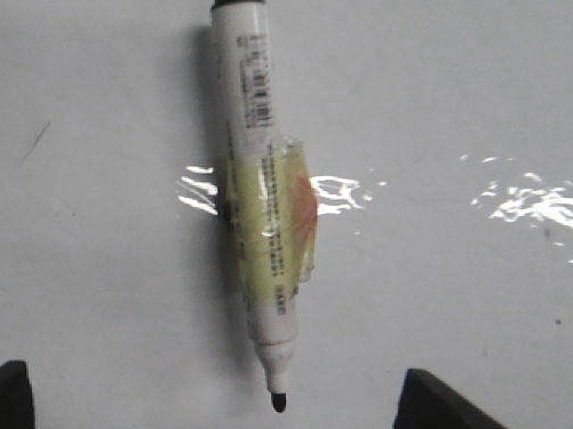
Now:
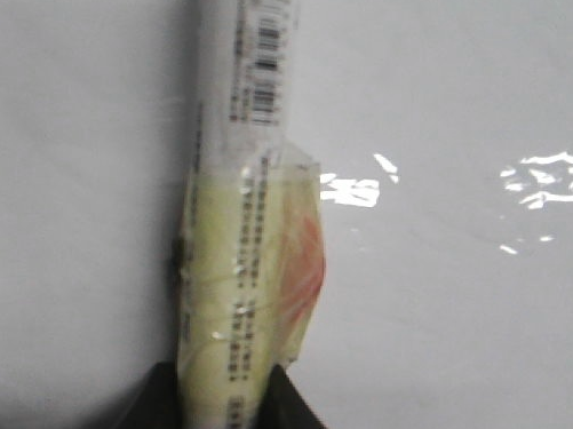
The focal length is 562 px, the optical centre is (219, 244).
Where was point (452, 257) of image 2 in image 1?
[364, 206]
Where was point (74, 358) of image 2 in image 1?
[128, 248]
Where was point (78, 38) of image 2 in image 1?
[149, 52]
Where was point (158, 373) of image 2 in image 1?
on the gripper
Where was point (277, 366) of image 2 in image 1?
on the gripper
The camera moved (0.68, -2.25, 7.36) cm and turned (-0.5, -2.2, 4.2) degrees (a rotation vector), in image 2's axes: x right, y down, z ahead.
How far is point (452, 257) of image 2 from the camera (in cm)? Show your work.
Same point in image 1: (364, 206)
Lens distortion: small
Corrected for the turn = (364, 206) rotated by (0.5, 2.2, -4.2) degrees = (384, 189)
Shift in x = 384 - 452 = -68 px
Pixels from centre = 384 - 219 = 165 px
Depth = (focal length * move right - pixels from centre * move ahead) / shift = (562 * 0.68 - 165 * 7.36) / (-68) = (382.16 - 1214.4) / (-68) = -832.24 / (-68) = 12.2 cm
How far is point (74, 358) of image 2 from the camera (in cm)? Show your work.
Same point in image 1: (128, 248)
Lens distortion: small
Corrected for the turn = (128, 248) rotated by (0.5, 2.2, -4.2) degrees = (150, 249)
Shift in y = 249 - 358 = -109 px
Pixels from centre = 249 - 244 = 5 px
Depth = (focal length * move down - pixels from centre * move ahead) / shift = (562 * (-2.25) - 5 * 7.36) / (-109) = (-1264.5 - 36.8) / (-109) = -1301.3 / (-109) = 11.9 cm
